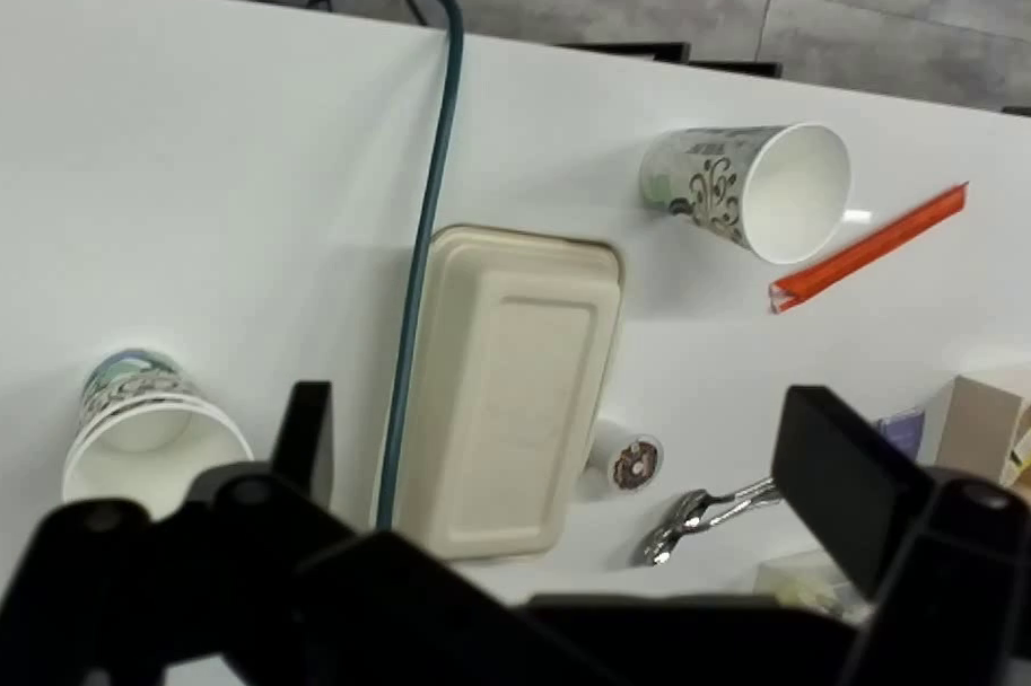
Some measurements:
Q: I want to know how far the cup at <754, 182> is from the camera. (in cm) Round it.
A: Roughly 50 centimetres.
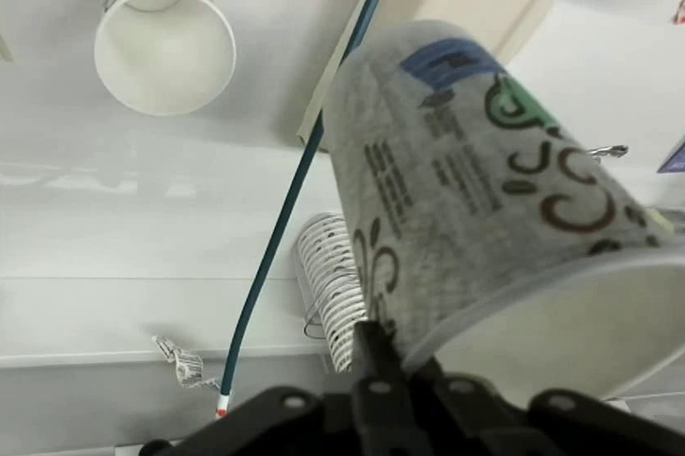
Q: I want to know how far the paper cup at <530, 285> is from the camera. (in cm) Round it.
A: Roughly 13 centimetres.
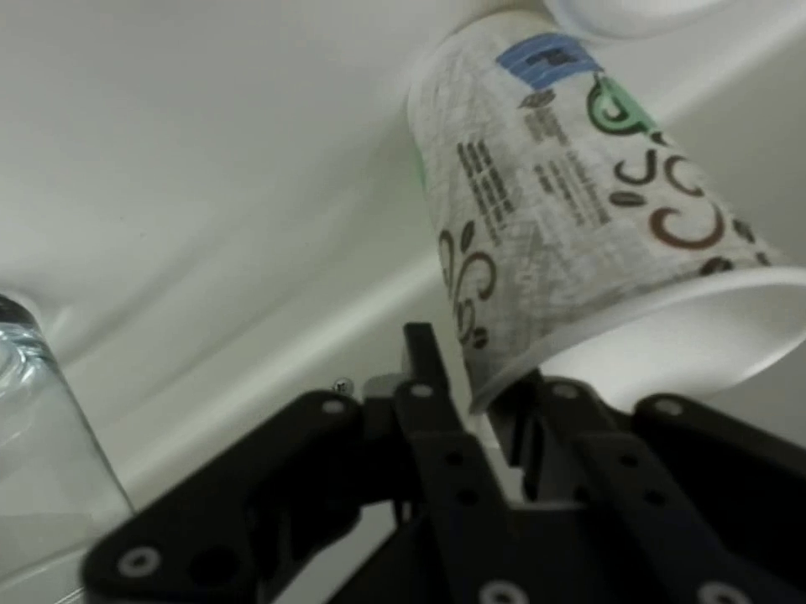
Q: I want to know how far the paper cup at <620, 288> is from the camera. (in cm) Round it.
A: Roughly 12 centimetres.
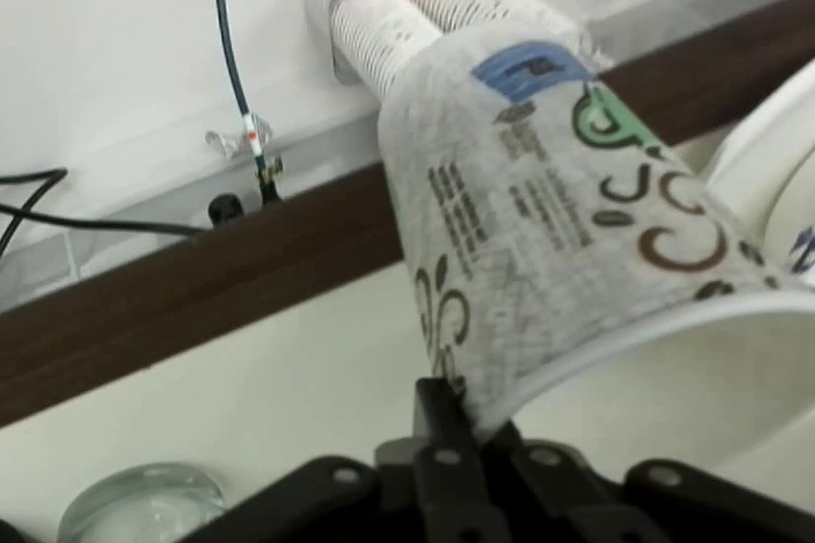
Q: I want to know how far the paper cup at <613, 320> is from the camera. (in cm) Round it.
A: Roughly 13 centimetres.
